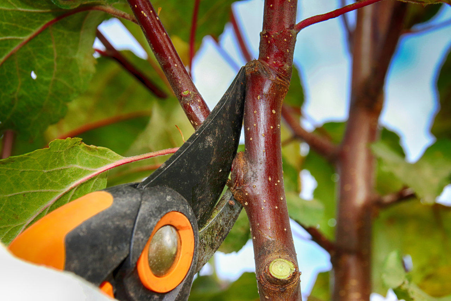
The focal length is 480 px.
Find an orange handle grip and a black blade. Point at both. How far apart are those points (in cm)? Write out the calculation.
Orange handle grip: pixel (57, 230), depth ≈ 17.8 cm
Black blade: pixel (205, 154), depth ≈ 22.0 cm
Offset in the image plane ≈ 5.9 cm
Depth offset = 22.0 - 17.8 = 4.2 cm
Straight-line distance = sqrt(offset in the image plane^2 + depth offset^2) = sqrt(5.9^2 + 4.2^2) = 7.2 cm
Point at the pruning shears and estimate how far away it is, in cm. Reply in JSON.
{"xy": [149, 217], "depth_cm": 19.1}
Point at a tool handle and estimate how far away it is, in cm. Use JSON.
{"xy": [84, 234], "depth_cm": 17.9}
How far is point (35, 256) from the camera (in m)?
0.173
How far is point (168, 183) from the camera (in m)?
0.211
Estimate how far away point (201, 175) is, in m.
0.221
